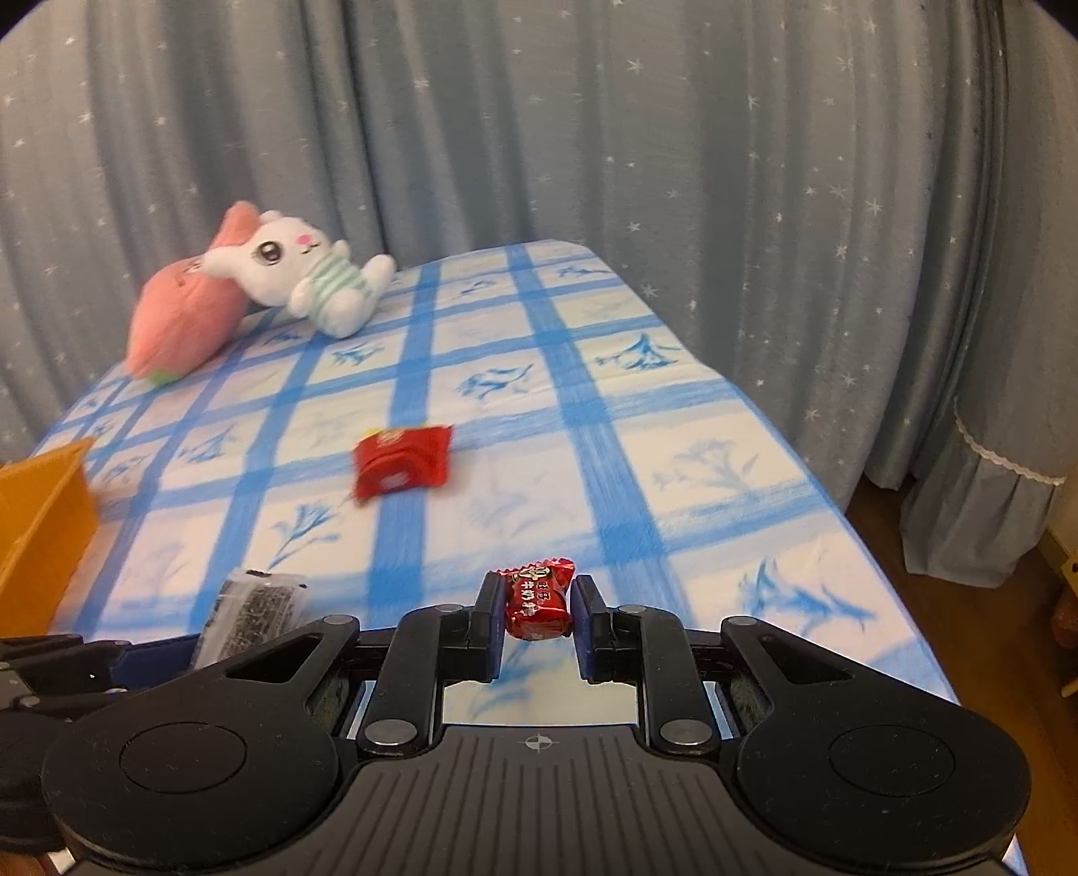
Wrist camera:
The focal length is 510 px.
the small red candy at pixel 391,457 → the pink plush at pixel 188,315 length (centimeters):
37.0
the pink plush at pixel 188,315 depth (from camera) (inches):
17.0
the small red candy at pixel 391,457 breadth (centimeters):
3.5
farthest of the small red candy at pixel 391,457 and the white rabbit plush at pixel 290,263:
white rabbit plush
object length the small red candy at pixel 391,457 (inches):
2.2
